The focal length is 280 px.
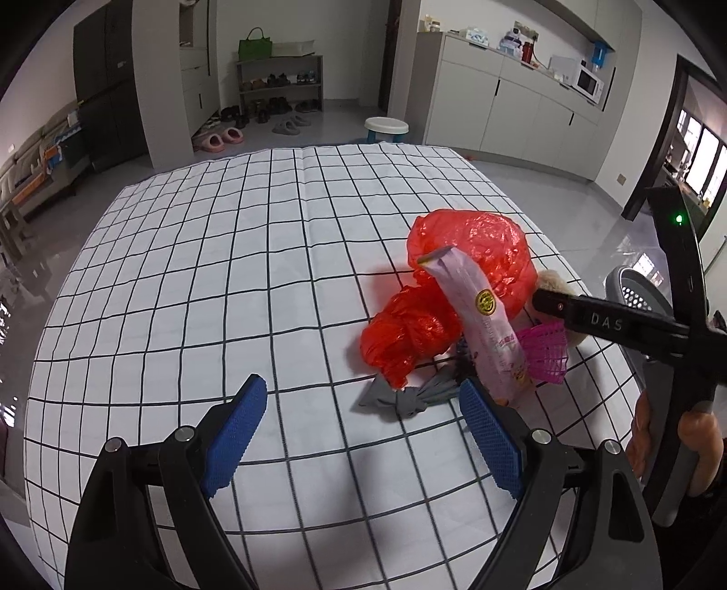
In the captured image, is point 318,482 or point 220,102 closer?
point 318,482

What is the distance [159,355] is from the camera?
0.591ft

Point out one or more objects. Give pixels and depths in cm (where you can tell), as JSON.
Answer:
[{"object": "crumpled red plastic bag", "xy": [423, 322], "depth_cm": 17.1}, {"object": "small grey knotted scrap", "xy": [409, 400], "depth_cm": 16.4}, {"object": "checked tablecloth", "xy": [227, 272], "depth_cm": 23.9}, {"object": "pink snack wrapper", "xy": [486, 327], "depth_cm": 15.4}, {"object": "pink foam net", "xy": [545, 354]}, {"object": "white stool", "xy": [386, 130], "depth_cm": 132.1}]

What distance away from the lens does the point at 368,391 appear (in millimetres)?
170

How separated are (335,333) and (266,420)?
0.082 meters

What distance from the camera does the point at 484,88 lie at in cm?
115.8

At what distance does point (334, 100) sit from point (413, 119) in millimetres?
1345

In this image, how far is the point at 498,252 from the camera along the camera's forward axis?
174 mm

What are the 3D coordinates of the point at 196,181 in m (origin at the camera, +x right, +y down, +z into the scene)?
(-0.265, -0.193, 0.351)

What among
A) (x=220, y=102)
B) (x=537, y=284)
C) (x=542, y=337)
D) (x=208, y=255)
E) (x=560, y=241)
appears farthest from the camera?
(x=220, y=102)

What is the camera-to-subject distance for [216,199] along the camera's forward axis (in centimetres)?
31.7

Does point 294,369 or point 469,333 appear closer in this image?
point 469,333

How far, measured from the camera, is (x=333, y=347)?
7.94 inches

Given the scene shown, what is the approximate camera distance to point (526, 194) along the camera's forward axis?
1.420 metres

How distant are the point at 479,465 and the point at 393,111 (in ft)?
7.032

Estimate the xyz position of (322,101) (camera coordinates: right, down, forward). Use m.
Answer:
(-0.395, -1.927, 2.122)

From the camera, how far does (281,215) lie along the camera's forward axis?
0.296 metres

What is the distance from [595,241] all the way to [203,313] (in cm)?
188.7
